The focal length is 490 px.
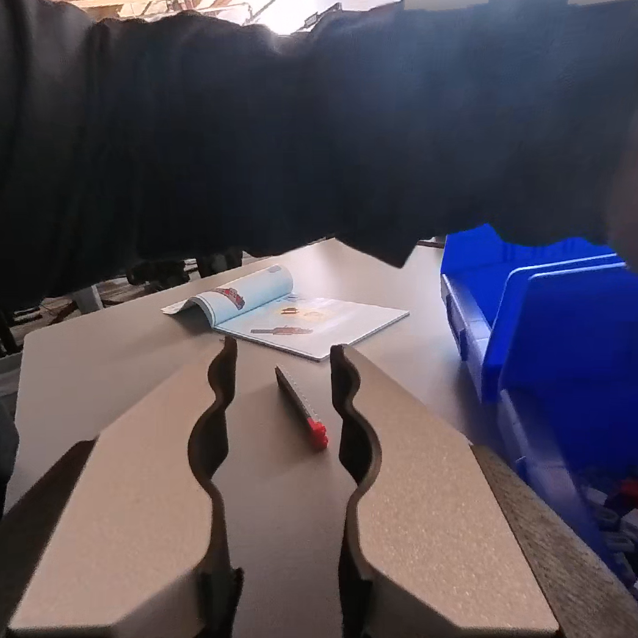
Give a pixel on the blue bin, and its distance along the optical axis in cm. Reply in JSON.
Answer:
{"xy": [560, 344], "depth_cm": 23.8}

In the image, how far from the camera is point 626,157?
0.162 metres

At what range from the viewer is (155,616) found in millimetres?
59

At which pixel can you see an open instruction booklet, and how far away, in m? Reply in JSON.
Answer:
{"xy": [287, 312], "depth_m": 0.589}

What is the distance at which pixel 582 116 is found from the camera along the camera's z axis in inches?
6.48

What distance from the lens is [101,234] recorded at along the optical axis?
25.6 centimetres

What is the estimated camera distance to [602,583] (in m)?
0.068

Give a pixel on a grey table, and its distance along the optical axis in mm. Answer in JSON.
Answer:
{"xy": [97, 362], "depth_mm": 549}

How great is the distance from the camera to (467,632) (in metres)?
0.059

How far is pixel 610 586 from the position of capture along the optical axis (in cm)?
6.7

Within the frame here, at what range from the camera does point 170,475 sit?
8.1 centimetres
